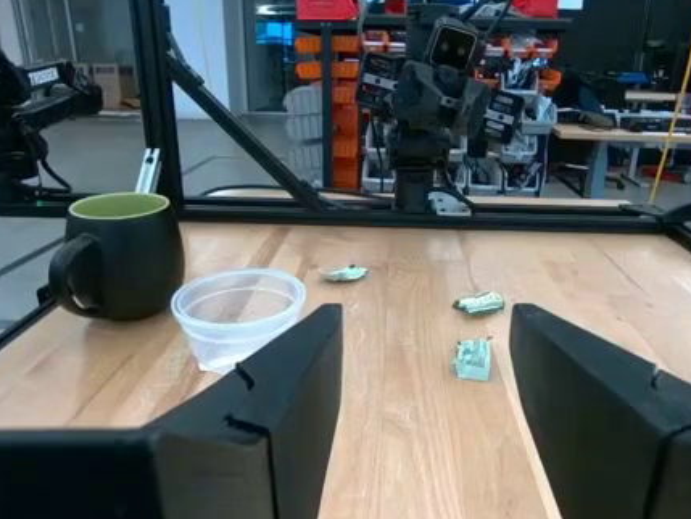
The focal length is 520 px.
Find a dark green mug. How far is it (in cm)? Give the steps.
Location: (119, 258)
Opposite edges: (53, 256), (182, 256)
Apparent span = 182 - 53 = 129 px
Actual span ≈ 10.7 cm
Distance = focal length · actual span / apparent span = 520 · 10.7 / 129 = 43.1 cm
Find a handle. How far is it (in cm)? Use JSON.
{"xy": [76, 271], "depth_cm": 42.0}
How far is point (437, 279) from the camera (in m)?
0.587
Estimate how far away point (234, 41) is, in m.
5.030
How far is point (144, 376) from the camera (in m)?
0.401
